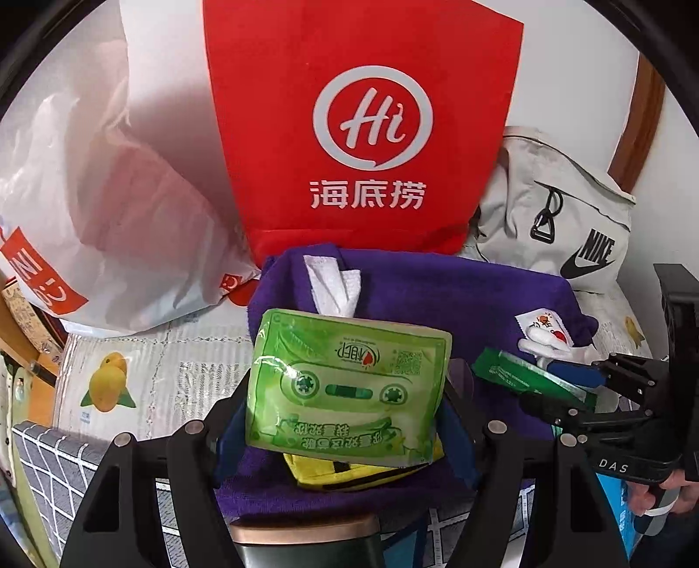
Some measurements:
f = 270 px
- the surface at (186,439) to the surface at (166,359) dist (meters): 0.184
- sensor-to-surface at (140,213) distance (meters): 0.138
- true distance the surface at (140,213) to the surface at (496,341) (meters): 0.319
